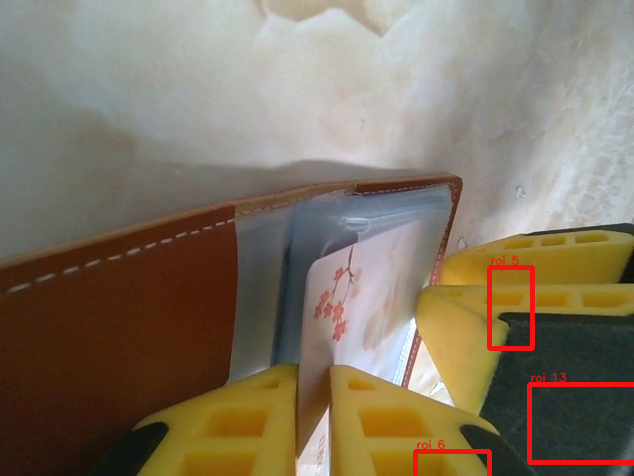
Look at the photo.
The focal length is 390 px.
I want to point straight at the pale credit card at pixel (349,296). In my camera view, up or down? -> up
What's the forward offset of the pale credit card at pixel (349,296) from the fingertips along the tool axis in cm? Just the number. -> 1
